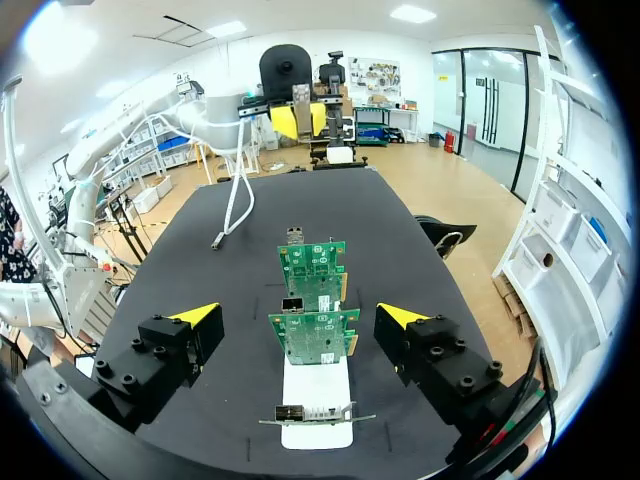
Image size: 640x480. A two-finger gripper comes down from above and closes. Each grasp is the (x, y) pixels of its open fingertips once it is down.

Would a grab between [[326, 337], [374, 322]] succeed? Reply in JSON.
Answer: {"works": false, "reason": "finger_hits_object"}

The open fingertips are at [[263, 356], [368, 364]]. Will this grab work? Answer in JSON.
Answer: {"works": false, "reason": "misses"}

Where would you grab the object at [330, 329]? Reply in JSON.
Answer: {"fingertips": [[265, 333], [360, 312]]}

